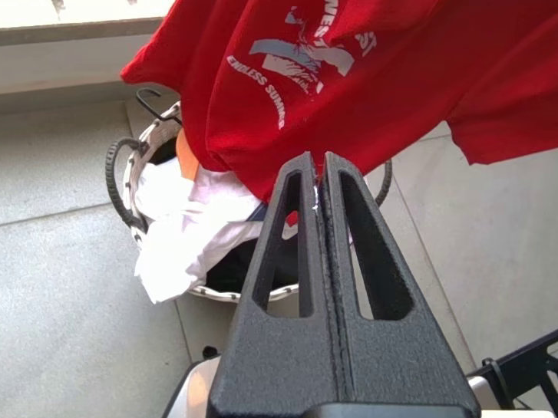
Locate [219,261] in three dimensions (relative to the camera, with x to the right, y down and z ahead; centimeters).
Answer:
(-9.3, 8.1, 78.0)

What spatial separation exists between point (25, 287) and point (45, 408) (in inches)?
8.81

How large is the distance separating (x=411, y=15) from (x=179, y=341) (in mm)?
778

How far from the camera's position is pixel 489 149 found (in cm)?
47.6

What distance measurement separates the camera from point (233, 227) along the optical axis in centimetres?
73.2

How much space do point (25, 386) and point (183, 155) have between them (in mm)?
517

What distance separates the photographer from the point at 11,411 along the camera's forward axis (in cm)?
87.0

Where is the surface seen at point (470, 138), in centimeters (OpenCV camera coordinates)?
(18.5, -6.9, 48.2)

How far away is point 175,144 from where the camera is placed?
81.3 centimetres

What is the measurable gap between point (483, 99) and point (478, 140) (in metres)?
0.046

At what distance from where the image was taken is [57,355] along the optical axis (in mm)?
921

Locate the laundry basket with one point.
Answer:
[135, 177]

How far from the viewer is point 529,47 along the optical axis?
0.403 m

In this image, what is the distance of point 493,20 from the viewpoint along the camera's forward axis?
0.405 meters

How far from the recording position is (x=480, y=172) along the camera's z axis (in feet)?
4.596
